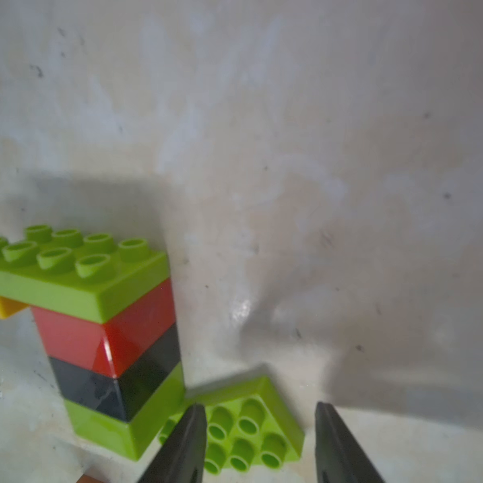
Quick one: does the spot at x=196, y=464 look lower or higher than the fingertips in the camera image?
lower

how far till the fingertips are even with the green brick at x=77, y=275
1.3 centimetres

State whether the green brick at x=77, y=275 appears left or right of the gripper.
left

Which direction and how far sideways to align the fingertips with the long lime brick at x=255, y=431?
left by 0.3 centimetres

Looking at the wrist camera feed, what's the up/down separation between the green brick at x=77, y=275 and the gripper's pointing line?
up by 4.3 centimetres

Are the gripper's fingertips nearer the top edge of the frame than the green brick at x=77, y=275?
no

